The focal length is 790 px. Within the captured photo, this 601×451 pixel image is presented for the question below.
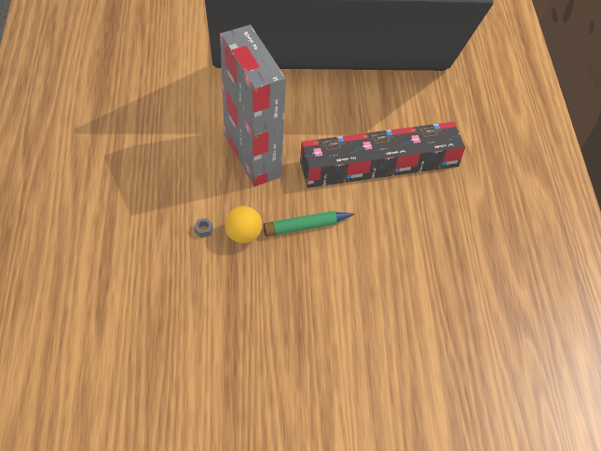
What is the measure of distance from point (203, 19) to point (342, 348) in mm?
543

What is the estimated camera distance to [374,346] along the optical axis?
0.856 metres

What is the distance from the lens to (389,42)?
1.001 metres

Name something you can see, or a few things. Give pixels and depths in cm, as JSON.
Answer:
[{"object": "nut", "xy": [203, 224], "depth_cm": 92.9}, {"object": "ball", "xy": [243, 225], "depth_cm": 88.9}, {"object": "box", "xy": [252, 103], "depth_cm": 85.1}]

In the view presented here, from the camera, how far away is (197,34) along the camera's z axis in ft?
3.655

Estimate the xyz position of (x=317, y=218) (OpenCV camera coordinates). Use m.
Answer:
(0.020, -0.008, 0.927)

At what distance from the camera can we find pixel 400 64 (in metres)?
1.077

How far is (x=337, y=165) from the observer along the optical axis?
3.102ft

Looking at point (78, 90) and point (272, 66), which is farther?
point (78, 90)

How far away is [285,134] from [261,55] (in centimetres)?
17.9

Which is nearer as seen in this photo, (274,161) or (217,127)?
(274,161)

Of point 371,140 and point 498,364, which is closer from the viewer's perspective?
point 498,364

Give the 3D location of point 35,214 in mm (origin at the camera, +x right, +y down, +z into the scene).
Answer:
(-308, -13, 929)

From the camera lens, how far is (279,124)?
2.931ft

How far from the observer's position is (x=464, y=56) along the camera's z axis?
111.8 cm

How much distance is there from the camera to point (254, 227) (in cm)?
89.4

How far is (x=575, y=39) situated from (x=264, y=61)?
3.394 ft

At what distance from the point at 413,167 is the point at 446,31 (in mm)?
172
